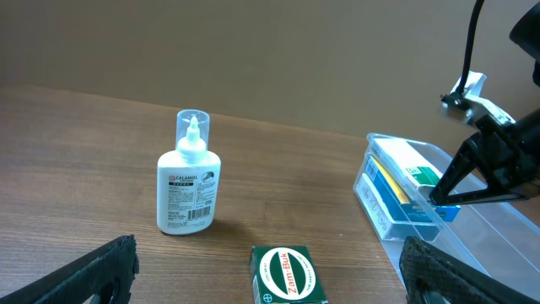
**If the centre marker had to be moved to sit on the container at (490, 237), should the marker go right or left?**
right

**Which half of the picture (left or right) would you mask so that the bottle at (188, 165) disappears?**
left

